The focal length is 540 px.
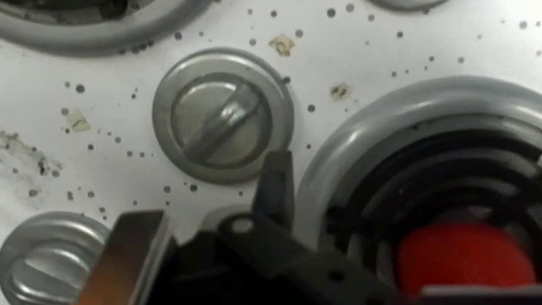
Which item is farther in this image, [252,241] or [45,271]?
[45,271]

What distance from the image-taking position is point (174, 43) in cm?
21.4

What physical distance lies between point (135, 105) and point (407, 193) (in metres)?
0.112

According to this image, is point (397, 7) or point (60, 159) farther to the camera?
point (60, 159)

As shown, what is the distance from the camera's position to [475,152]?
19.9 centimetres

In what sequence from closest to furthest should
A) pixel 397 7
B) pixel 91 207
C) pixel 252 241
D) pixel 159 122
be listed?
pixel 252 241 → pixel 397 7 → pixel 159 122 → pixel 91 207

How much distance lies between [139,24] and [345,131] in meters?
0.086

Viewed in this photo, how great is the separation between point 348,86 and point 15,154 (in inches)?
5.39

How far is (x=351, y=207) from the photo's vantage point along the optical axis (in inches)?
8.29

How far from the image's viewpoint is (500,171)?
7.86 inches

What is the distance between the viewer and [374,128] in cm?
20.5

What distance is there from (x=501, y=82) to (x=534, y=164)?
0.113 ft

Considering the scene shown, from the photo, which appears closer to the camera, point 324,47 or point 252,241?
point 252,241

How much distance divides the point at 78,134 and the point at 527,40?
7.13 inches

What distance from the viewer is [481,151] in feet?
0.653

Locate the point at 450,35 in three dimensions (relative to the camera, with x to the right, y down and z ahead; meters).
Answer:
(0.068, -0.045, 0.198)

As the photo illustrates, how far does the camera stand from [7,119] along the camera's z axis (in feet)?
0.760

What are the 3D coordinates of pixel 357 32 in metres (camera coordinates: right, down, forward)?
(0.033, -0.046, 0.203)

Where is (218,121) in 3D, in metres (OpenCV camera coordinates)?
(-0.020, -0.012, 0.211)

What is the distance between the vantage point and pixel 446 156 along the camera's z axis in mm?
201

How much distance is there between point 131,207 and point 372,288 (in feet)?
0.549

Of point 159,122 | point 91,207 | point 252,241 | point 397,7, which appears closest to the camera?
point 252,241

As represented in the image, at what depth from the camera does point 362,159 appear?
0.686ft
